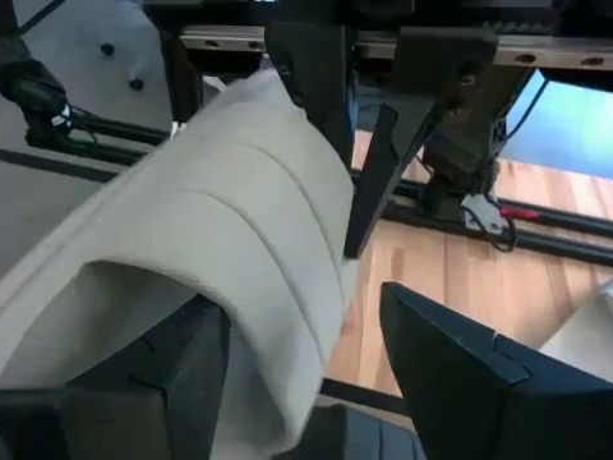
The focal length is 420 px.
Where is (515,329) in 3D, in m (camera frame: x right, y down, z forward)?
(0.259, 0.123, 0.537)

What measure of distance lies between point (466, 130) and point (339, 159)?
393 millimetres

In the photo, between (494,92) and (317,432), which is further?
(494,92)

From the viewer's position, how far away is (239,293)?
3.82 inches

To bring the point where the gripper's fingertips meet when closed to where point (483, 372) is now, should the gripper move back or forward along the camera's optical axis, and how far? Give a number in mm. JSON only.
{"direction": "back", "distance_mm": 42}

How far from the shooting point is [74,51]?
2.157 meters

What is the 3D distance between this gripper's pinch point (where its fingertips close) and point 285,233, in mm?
20

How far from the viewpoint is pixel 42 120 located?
58.2 centimetres

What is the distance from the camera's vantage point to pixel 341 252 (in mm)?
139

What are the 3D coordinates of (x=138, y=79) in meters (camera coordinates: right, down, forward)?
(-0.858, -0.766, 2.046)

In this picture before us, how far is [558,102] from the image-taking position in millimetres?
2382

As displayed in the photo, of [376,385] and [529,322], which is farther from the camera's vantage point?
[529,322]

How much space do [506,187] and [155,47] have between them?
217.8 cm

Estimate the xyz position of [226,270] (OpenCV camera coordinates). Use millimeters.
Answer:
(-19, 10, 97)

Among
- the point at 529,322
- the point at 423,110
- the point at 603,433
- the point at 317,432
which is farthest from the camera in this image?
the point at 529,322

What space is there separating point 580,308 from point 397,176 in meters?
0.503

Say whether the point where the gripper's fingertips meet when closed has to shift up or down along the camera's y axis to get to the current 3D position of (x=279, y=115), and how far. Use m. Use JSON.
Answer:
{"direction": "up", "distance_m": 0.057}

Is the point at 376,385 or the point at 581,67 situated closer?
the point at 581,67

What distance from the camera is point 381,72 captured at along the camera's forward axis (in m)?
0.154

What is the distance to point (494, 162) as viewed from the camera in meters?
0.509

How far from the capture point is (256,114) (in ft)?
0.454

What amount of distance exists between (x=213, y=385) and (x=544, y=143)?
243.7 cm

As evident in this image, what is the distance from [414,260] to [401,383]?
0.498 m

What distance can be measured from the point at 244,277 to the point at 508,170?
0.713m

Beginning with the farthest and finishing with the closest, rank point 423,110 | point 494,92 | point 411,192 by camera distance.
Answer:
point 411,192
point 494,92
point 423,110

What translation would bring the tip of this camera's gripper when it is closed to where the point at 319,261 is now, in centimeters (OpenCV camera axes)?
(0.2, -0.8, 1.8)

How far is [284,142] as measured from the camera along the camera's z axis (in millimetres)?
132
